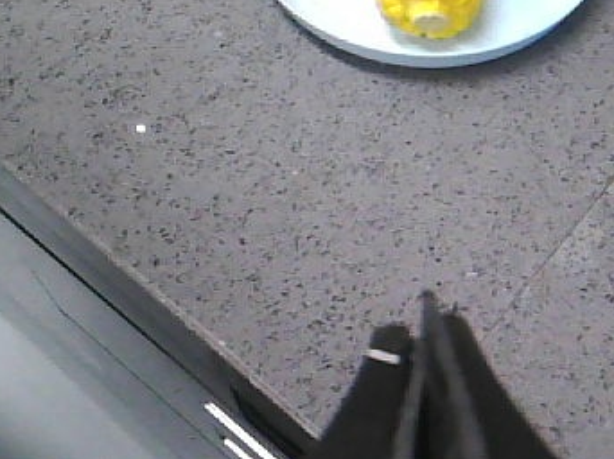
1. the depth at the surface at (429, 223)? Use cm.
37.2cm
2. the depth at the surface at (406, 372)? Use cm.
9.8cm
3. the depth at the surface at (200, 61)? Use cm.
42.1cm
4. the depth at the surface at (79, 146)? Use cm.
40.1cm
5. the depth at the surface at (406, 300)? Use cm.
35.5cm
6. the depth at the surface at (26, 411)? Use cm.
122.0cm
